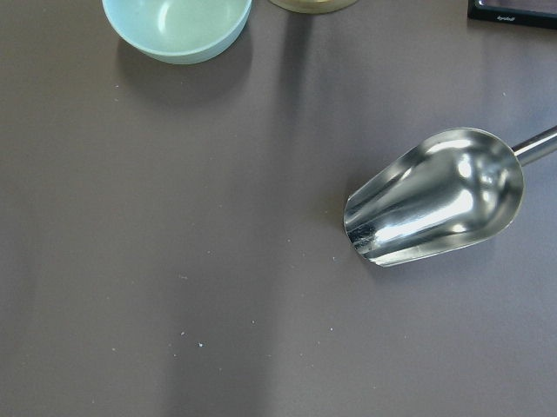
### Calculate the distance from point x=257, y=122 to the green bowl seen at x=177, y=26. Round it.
approx. 13 centimeters

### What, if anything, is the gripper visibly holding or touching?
No gripper fingers are visible in the image, and nothing is seen being held or touched by them.

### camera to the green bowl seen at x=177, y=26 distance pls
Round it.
approx. 40 centimeters

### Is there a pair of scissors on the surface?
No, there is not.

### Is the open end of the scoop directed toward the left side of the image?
Yes, it is.

